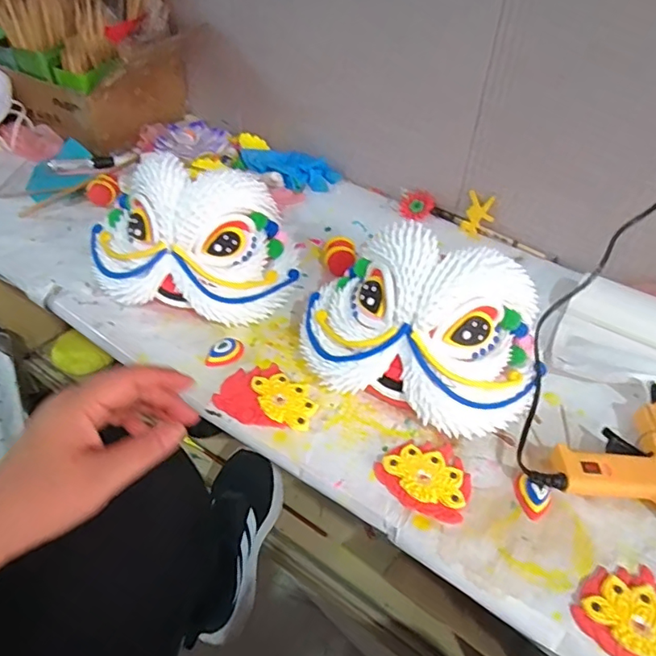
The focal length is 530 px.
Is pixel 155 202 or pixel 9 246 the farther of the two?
pixel 9 246

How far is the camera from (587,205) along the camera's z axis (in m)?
0.646

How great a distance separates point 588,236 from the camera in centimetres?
65.6

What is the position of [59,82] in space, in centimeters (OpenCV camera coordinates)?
(-38.8, -35.5, 77.0)

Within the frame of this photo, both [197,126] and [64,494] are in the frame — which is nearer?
[64,494]

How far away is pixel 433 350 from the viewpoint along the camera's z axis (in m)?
0.460

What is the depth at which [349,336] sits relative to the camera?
19.07 inches

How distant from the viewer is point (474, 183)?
0.704m

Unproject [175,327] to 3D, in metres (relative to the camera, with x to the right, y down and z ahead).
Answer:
(-0.167, 0.000, 0.582)

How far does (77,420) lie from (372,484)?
0.251 metres

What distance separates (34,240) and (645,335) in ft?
2.450

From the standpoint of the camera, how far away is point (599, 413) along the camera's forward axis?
519 mm

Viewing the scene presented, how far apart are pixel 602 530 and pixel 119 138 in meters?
0.863

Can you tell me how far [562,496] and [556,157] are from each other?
40.6 cm

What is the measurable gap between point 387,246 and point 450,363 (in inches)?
4.67

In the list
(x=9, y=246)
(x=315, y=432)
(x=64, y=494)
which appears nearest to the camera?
(x=64, y=494)

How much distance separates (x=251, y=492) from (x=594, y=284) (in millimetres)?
504

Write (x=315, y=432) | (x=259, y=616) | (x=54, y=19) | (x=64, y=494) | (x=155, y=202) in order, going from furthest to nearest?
(x=259, y=616), (x=54, y=19), (x=155, y=202), (x=315, y=432), (x=64, y=494)

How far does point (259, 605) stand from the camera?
884 mm

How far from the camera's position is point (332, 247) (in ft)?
2.165

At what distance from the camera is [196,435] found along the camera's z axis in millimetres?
873

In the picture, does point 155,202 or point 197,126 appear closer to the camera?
point 155,202

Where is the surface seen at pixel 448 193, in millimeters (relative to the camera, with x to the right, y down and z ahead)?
(167, -186, 737)
